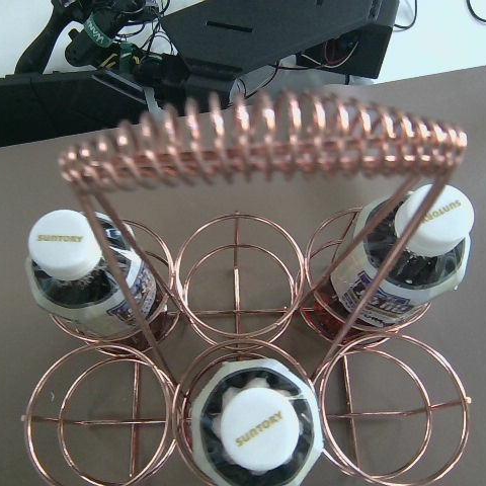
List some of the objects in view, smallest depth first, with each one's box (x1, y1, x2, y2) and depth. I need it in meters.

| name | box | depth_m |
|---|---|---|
| bottle with white cap | [191, 358, 323, 486] | 0.187 |
| bottle with white cap | [25, 210, 157, 337] | 0.219 |
| bottle with white cap | [310, 184, 474, 337] | 0.235 |
| copper wire bottle rack | [23, 92, 470, 486] | 0.430 |

